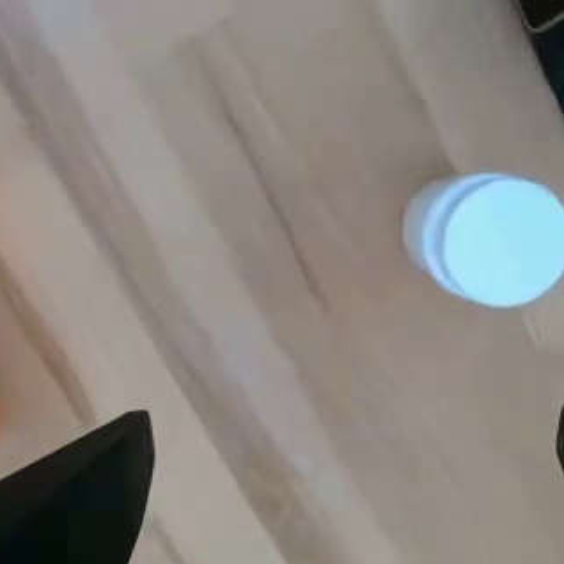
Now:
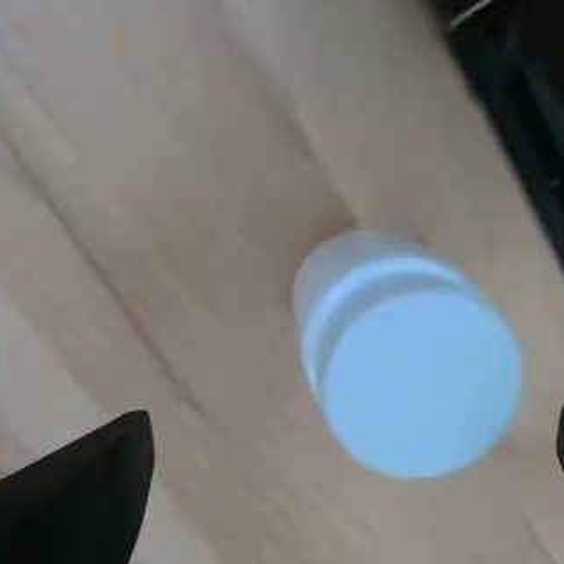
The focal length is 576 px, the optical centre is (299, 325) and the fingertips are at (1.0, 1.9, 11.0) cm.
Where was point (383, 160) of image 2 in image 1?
[480, 125]
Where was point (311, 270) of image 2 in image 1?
[420, 199]
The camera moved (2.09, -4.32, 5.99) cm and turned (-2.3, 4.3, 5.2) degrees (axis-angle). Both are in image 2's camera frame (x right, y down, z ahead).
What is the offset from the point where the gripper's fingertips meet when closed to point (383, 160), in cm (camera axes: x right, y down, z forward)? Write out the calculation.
Same point in image 1: (480, 125)
Lens distortion: small
With the camera's turn undone = (480, 125) rotated by (2.3, -4.3, -5.2) degrees = (416, 89)
Shift in y = 89 - 160 = -71 px
Pixels from centre = 89 - 325 = -236 px
Depth = (focal length × move down - pixels from centre × move ahead) / shift = (576 × (-4.32) - (-236) × 5.99) / (-71) = (-2488.32 - (-1413.64)) / (-71) = -1074.68 / (-71) = 15.1 cm
Right of the camera = (x - centre x) × depth / focal length = (383 - 299) × 15.1 / 576 = 2.2 cm
Down from the camera = (y - centre y) × depth / focal length = (160 - 325) × 15.1 / 576 = -4.3 cm
Offset = (right, down, depth) - fingertips = (2.2, -4.3, 15.1) - (1.0, 1.9, 11.0) = (1.2, -6.2, 4.1) cm
Between the fingers? no
